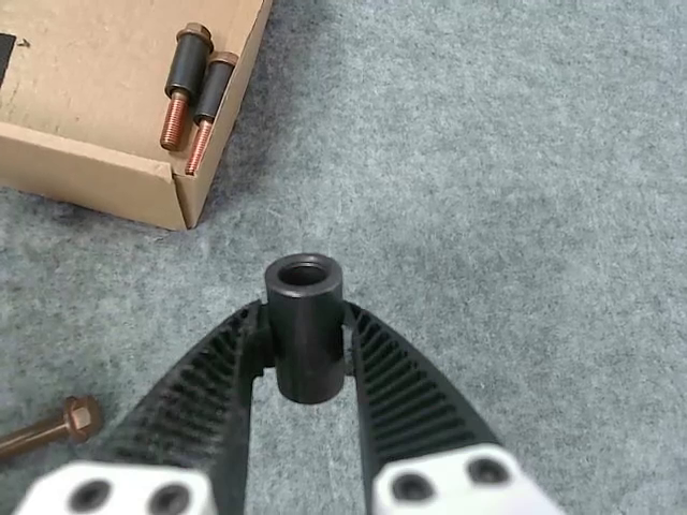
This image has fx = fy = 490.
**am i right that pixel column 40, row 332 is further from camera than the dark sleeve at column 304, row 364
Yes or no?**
yes

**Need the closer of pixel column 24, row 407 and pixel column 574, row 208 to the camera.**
pixel column 24, row 407

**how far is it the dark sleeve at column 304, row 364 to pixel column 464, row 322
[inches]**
about 6.7 inches

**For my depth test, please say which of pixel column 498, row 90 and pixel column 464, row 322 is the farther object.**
pixel column 498, row 90

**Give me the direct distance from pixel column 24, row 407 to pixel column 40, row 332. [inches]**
about 1.3 inches

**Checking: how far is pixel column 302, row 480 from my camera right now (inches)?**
about 9.1 inches

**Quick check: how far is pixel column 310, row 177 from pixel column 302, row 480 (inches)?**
about 6.2 inches

